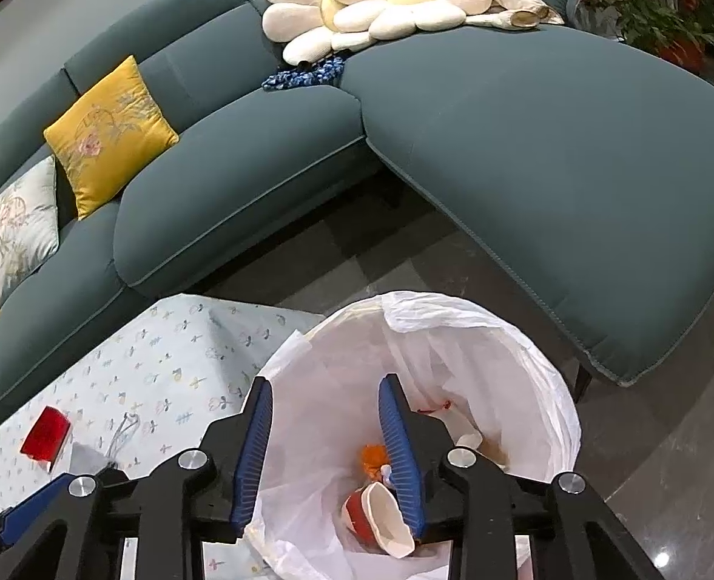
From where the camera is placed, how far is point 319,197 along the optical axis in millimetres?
915

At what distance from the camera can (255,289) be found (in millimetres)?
1077

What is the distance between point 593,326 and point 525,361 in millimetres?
199

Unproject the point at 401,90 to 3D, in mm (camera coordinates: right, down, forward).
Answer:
(103, -424, 719)

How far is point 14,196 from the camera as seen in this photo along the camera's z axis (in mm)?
862

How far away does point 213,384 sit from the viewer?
0.360 metres

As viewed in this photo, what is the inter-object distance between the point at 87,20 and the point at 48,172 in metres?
0.633

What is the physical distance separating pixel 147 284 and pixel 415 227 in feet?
2.382

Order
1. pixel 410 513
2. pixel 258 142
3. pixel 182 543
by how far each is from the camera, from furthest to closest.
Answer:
1. pixel 258 142
2. pixel 410 513
3. pixel 182 543

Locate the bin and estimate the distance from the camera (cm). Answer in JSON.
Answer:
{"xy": [558, 404], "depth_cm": 22.1}

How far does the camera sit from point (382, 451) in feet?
1.363

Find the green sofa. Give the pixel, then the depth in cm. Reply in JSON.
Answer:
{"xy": [534, 130], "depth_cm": 50.9}

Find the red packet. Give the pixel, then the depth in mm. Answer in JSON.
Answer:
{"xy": [46, 431], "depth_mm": 379}

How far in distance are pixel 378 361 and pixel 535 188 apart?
0.314 meters

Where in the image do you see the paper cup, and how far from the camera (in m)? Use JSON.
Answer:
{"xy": [379, 512], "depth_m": 0.326}

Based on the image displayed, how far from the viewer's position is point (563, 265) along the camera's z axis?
1.354ft

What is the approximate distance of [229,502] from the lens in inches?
2.66

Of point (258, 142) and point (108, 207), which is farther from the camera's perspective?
point (108, 207)

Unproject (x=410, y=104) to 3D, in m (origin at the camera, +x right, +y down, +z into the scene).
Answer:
(0.111, -0.364, 0.676)

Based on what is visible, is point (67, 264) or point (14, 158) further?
point (14, 158)

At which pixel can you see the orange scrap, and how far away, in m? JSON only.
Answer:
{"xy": [371, 458], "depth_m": 0.405}

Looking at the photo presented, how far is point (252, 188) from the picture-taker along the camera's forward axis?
79.8 cm
